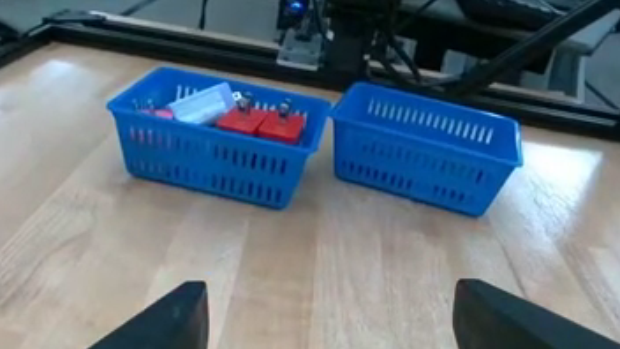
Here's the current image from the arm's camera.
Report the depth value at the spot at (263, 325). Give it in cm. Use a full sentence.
The spot at (263, 325) lies at roughly 31.0 cm from the camera.
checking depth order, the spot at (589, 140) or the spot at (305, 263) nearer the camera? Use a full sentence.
Looking at the spot at (589, 140) and the spot at (305, 263), the camera sits closer to the spot at (305, 263).
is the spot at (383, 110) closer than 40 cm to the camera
nope
